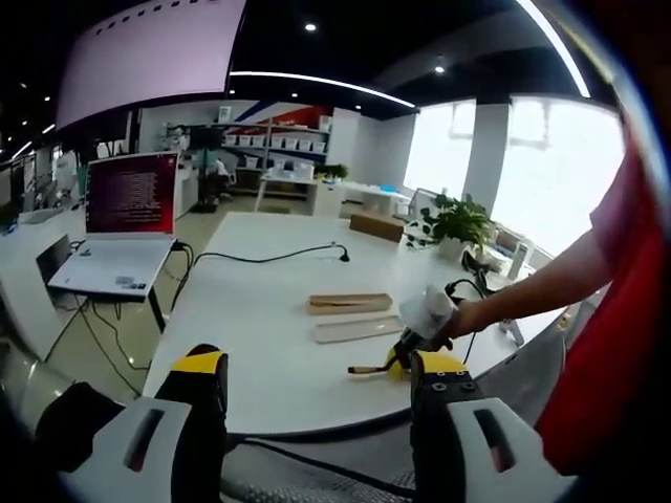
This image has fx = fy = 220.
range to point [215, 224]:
324.1 cm
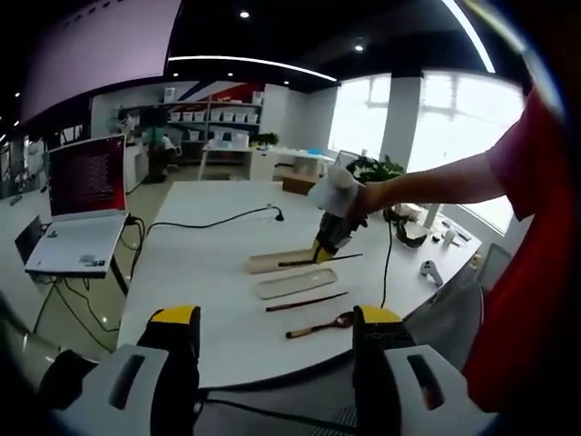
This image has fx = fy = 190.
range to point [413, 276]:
57.3 cm
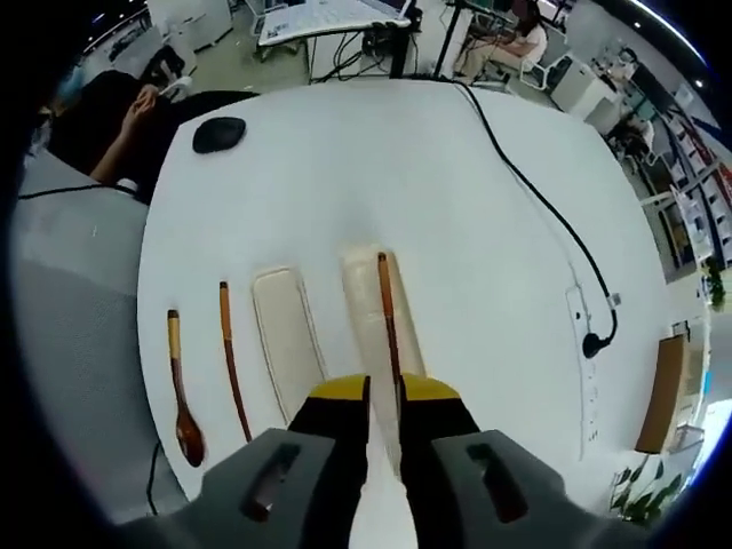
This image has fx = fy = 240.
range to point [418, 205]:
27.4 cm
